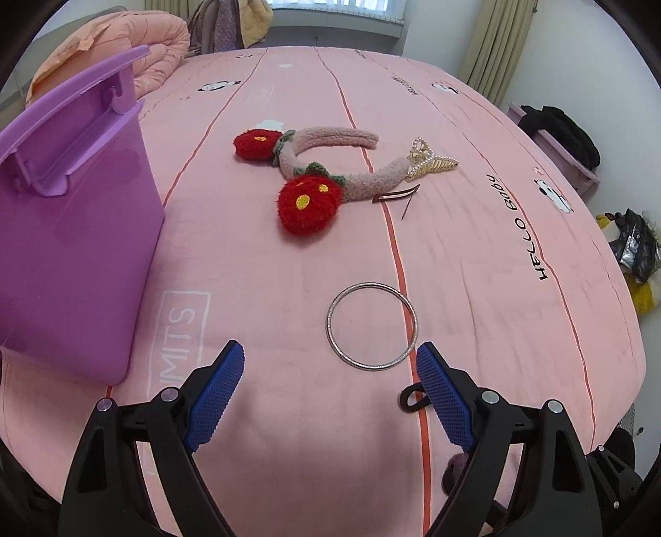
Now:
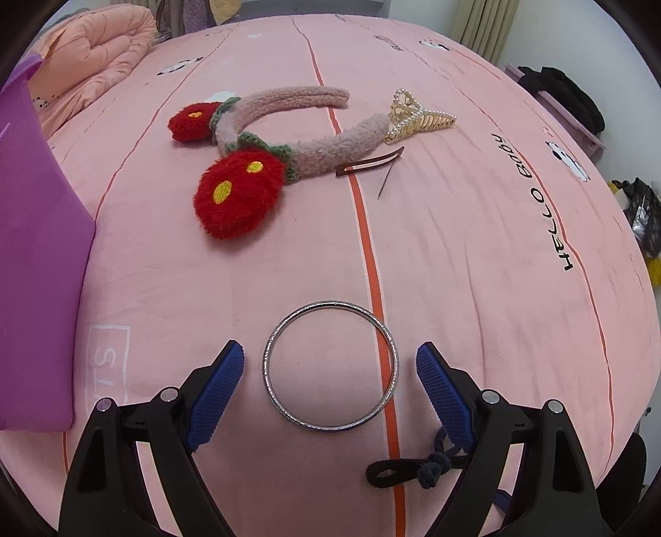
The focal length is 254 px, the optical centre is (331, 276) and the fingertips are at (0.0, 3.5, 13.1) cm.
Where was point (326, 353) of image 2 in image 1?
[370, 315]
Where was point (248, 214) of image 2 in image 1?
[321, 219]
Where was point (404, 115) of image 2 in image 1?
[419, 158]
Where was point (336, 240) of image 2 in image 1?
[375, 244]
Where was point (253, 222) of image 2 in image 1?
[321, 226]
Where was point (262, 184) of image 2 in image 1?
[330, 201]
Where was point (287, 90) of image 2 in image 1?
[331, 130]
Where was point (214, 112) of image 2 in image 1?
[278, 139]
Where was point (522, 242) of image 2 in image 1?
[504, 256]
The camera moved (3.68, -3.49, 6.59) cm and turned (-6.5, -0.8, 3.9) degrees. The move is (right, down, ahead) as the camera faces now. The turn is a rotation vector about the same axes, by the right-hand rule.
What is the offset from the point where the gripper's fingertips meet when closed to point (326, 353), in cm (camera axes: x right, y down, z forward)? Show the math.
In image 1: (370, 315)
Lens distortion: small
With the camera's turn undone = (370, 315) rotated by (6.5, 0.8, -3.9) degrees = (375, 283)
Shift in y = 283 - 353 = -70 px
Pixels from centre = 283 - 276 = 7 px
Depth = (focal length * move down - pixels from centre * move ahead) / shift = (254 * (-3.49) - 7 * 6.59) / (-70) = (-886.46 - 46.13) / (-70) = -932.59 / (-70) = 13.3 cm
Right of the camera: about -0.3 cm
Down from the camera: about 4.2 cm
Offset = (right, down, depth) - fingertips = (-0.3, 4.2, 13.3) - (0.0, 3.5, 13.1) = (-0.3, 0.7, 0.2) cm
If I closed now, would that point be between the fingertips? yes
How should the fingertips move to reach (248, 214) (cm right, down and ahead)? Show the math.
In image 1: (321, 219)
Lens distortion: small
With the camera's turn undone = (321, 219) rotated by (6.5, 0.8, -3.9) degrees = (319, 189)
Shift in x = 319 - 248 = 71 px
Pixels from centre = 319 - 331 = -12 px
Depth = (focal length * move right - pixels from centre * move ahead) / shift = (254 * 3.68 - (-12) * 6.59) / 71 = (934.72 - (-79.08)) / 71 = 1013.8 / 71 = 14.3 cm
Right of the camera: about -4.9 cm
Down from the camera: about -3.7 cm
Offset = (right, down, depth) - fingertips = (-4.9, -3.7, 14.3) - (0.0, 3.5, 13.1) = (-4.9, -7.2, 1.2) cm
If I closed now, would that point be between the fingertips? no
